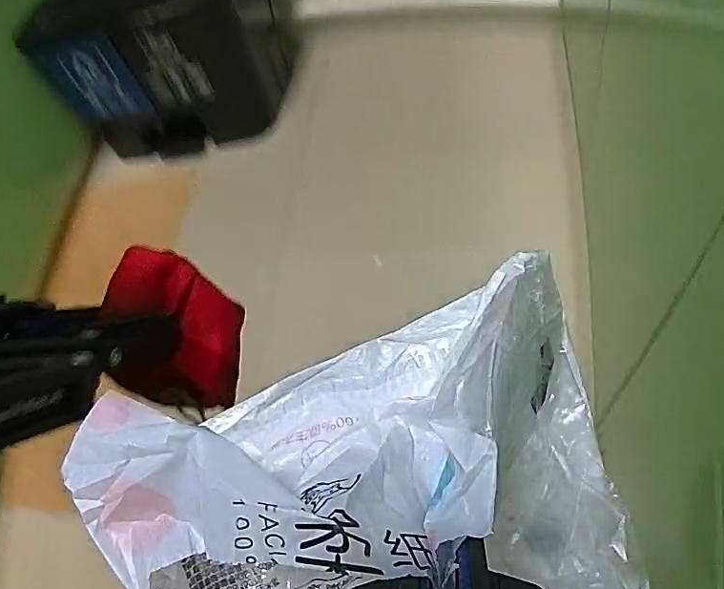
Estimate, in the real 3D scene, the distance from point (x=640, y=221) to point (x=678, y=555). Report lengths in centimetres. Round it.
28 centimeters.
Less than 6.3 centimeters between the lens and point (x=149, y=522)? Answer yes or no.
No.
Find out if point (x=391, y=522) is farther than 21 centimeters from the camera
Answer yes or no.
No.
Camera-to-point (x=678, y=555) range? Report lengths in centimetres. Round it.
31 centimeters.
